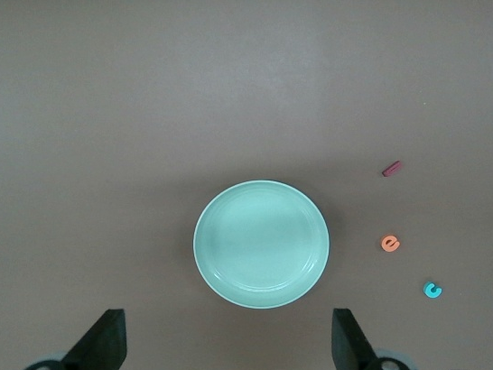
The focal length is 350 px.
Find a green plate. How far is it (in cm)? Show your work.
Pixel: (262, 238)
Edges: (193, 244), (329, 244)
Span in pixels = 329 - 193 = 136 px
Real span ≈ 19.7 cm
Depth = focal length · real span / span in pixels = 350 · 19.7 / 136 = 50.7 cm
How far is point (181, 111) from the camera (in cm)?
50.0
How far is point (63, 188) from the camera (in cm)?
52.3
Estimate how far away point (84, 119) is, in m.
0.504
